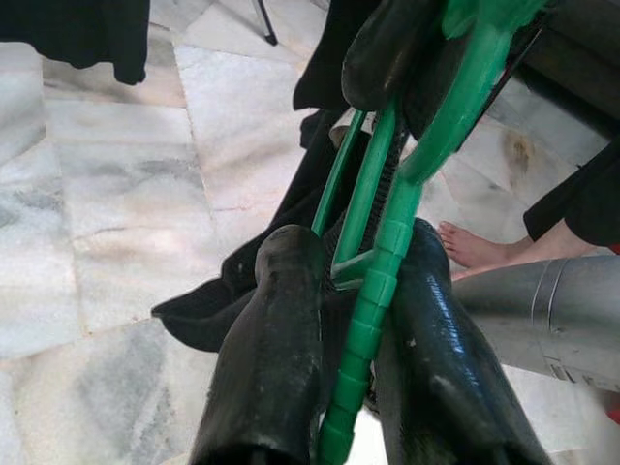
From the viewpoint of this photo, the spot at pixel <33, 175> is 30.9 in away.
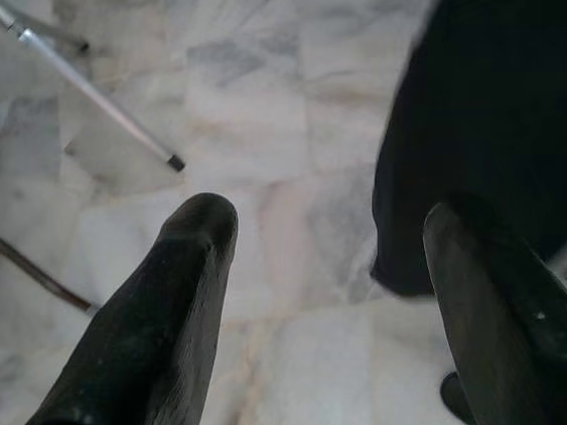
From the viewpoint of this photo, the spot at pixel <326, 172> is 29.4 in away.
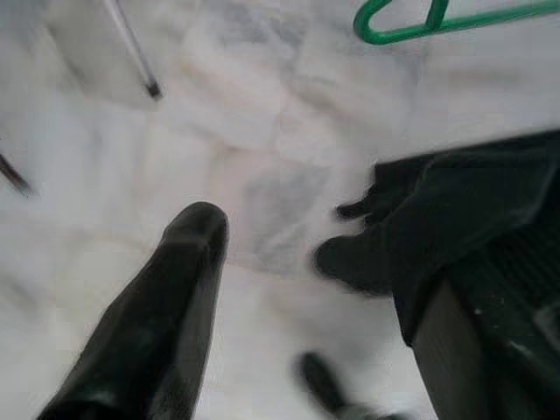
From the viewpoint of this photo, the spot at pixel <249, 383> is 24.6 in away.
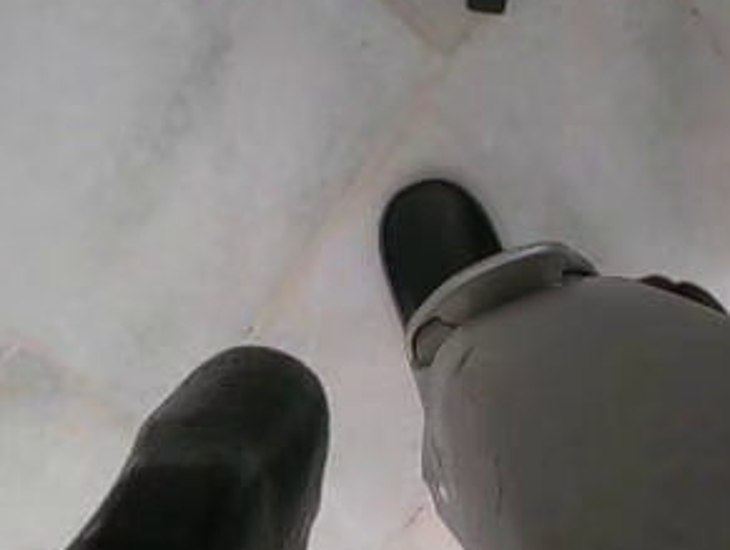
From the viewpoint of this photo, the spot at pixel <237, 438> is 3.2 in away.
